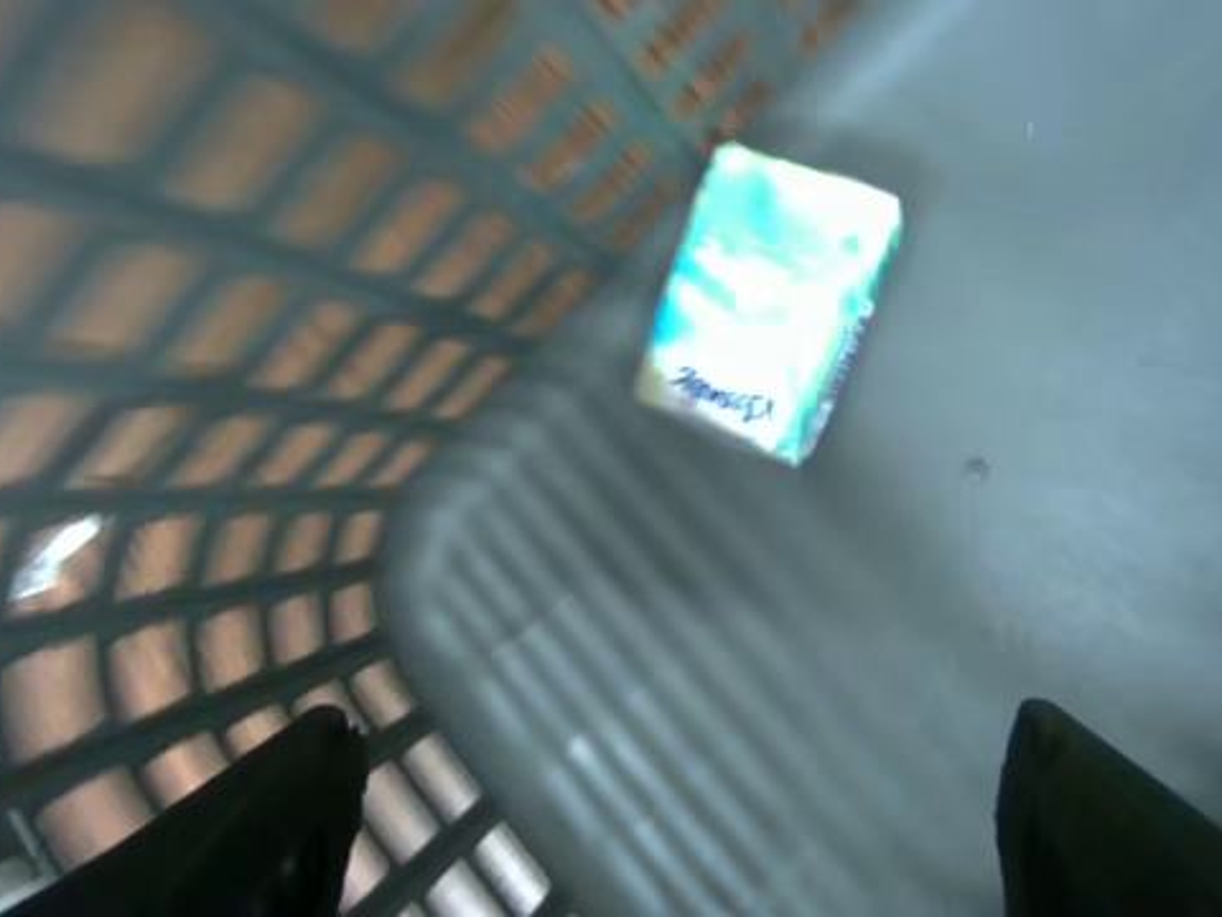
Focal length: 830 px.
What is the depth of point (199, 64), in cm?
12.2
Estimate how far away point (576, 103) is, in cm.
18.0
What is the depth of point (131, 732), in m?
0.196
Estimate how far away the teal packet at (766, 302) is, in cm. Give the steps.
True size ≈ 7.4 cm
Endpoints: (720, 433), (814, 172)
Size in pixels = √((814 − 720)² + (433 − 172)²) = 277 px
Depth = focal length × true size ÷ size in pixels = 830 × 7.4 ÷ 277 = 22.2 cm
